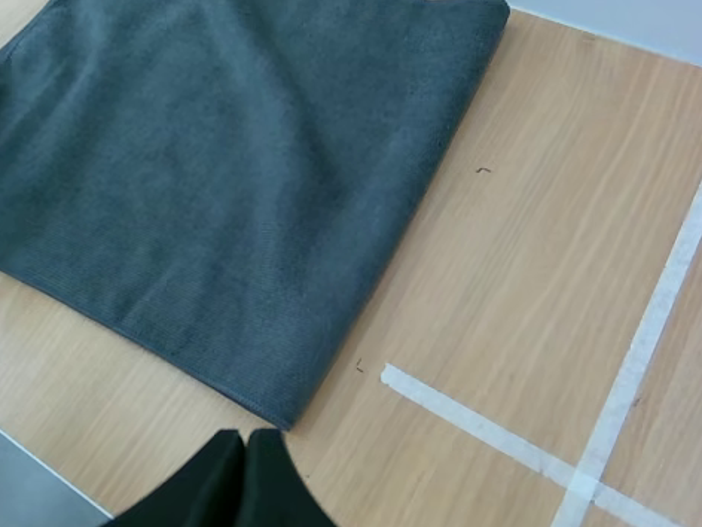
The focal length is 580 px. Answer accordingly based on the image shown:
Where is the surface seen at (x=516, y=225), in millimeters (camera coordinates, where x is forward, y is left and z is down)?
(368, -103, -23)

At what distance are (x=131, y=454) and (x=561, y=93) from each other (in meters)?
0.366

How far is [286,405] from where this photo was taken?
311mm

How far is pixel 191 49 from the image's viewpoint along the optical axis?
0.450 m

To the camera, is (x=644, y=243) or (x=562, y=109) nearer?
(x=644, y=243)

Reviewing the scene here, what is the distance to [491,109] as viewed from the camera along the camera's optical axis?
412 mm

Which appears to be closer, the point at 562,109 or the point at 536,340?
the point at 536,340

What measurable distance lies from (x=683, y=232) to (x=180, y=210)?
31.4 centimetres

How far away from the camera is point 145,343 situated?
1.112 ft

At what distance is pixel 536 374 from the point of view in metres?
0.322

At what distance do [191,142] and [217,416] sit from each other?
0.647 feet

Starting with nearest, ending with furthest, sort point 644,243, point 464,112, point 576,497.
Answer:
point 576,497, point 644,243, point 464,112

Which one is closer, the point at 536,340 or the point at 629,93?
the point at 536,340

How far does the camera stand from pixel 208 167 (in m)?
0.396

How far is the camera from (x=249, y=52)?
1.448ft

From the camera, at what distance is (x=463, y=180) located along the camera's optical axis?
385 millimetres

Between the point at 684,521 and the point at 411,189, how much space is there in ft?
0.768

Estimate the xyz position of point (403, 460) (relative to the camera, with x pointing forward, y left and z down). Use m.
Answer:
(0.304, -0.028, 0.105)

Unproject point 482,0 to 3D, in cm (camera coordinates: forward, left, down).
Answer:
(44.0, -9.6, -19.3)

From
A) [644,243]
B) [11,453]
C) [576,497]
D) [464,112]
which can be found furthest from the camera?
[464,112]

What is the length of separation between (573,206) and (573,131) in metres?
0.059

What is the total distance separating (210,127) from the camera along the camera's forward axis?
0.412 m

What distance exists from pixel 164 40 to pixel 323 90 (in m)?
0.142
